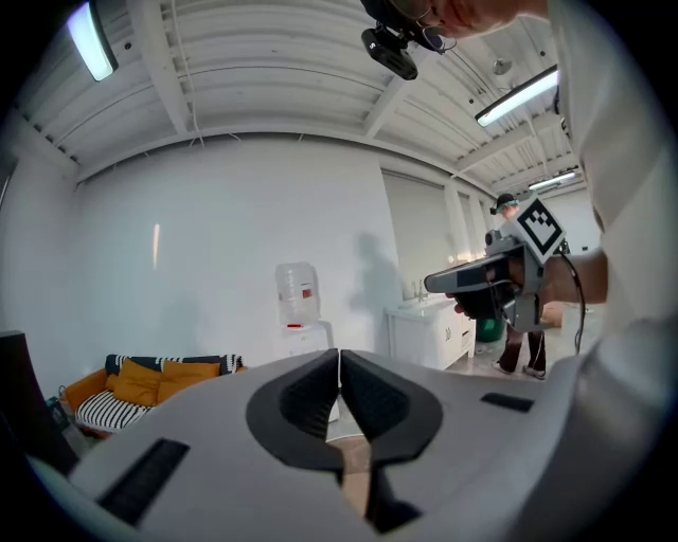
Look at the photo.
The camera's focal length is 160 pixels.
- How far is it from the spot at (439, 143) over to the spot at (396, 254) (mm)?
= 1947
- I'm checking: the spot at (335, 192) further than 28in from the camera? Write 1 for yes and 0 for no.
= 1
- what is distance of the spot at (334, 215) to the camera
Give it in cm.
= 154.6
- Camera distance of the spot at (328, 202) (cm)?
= 153.6
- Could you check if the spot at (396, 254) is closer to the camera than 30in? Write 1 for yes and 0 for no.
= 0
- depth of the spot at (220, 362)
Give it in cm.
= 103.8
